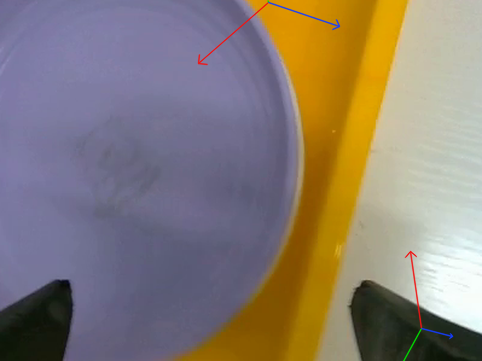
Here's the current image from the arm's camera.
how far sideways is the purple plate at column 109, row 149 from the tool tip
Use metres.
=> Left by 0.049 m.
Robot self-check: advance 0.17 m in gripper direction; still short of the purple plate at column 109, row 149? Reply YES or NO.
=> NO.
